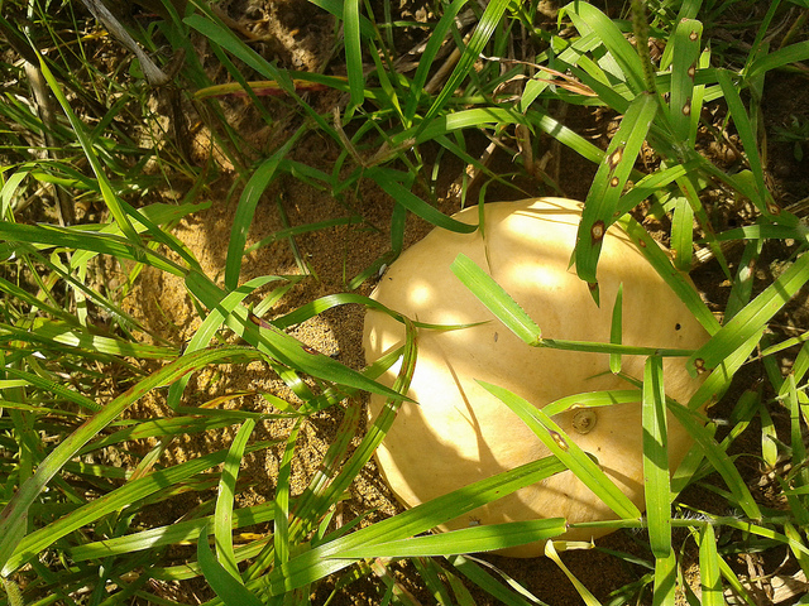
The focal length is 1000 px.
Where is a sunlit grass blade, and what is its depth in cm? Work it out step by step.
Location: (406, 525)
Edge pixels: (252, 586), (558, 462)
Span in the image = √((558 − 252)² + (586 − 462)²) = 330 px
True span ≈ 21.0 cm
Depth = focal length × true span / span in the image = 1000 × 21.0 / 330 = 63.6 cm
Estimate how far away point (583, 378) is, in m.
0.72
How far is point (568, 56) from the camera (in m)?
0.74
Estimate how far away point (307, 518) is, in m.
0.73
